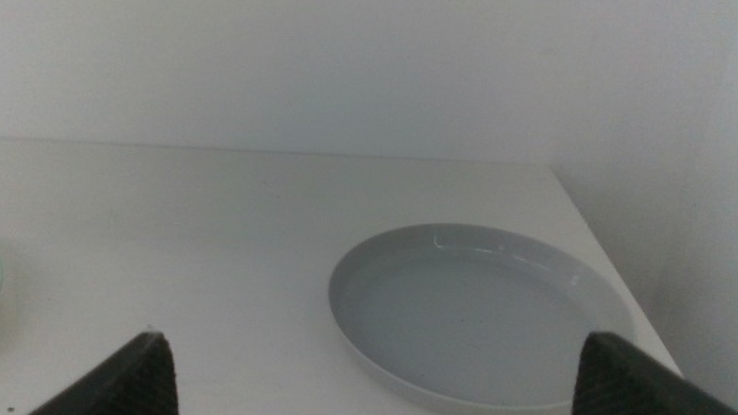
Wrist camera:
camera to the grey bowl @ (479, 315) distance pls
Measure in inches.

16.4 in or so.

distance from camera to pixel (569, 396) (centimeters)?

It's 36.2 cm away.

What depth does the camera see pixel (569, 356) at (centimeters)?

I'd say 39.2 cm.

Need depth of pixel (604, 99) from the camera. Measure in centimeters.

It's about 62.0 cm away.

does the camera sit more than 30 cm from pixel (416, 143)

yes

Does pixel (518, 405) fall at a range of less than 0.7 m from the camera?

yes

